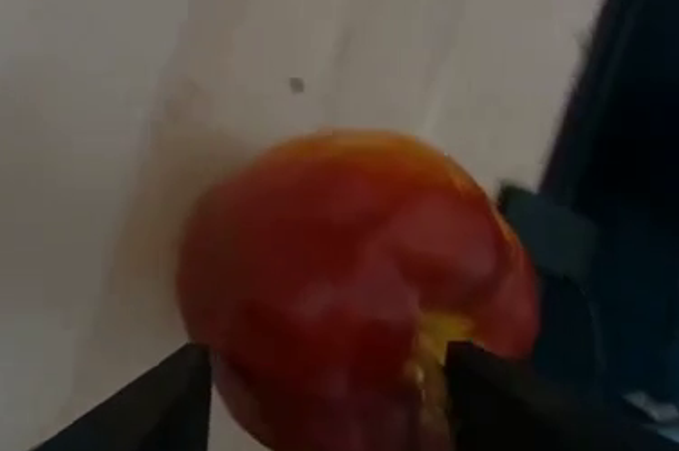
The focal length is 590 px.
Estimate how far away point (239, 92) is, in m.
0.17
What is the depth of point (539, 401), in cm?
7.7
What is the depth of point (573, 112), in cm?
23.1
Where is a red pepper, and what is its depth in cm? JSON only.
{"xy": [353, 264], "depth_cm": 10.4}
